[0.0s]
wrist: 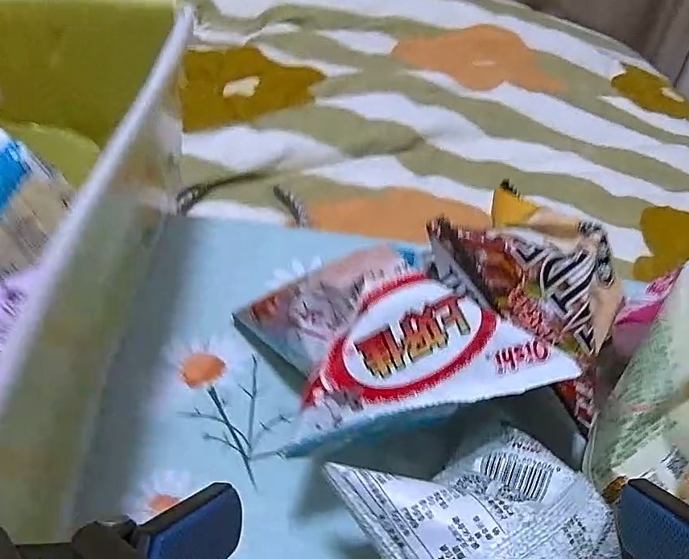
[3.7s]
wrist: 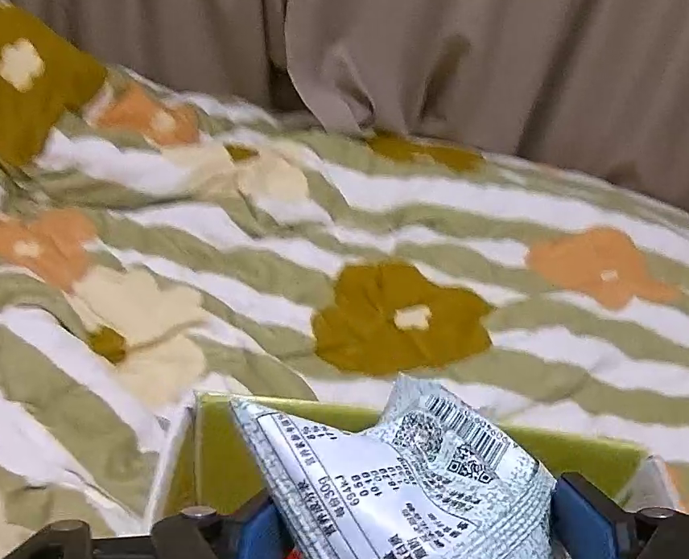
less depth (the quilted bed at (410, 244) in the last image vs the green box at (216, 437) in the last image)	The green box
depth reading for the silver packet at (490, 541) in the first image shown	0.174 m
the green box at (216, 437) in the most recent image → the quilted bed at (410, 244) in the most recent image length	0.711 m
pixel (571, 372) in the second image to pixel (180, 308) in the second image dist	0.513 m
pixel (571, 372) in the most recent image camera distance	0.756 m
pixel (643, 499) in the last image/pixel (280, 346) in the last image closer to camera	Pixel (643, 499) in the last image
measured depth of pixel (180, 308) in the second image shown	0.717 m
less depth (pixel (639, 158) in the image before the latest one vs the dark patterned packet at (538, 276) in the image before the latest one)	The dark patterned packet at (538, 276) in the image before the latest one
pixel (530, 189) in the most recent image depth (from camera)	1.105 m
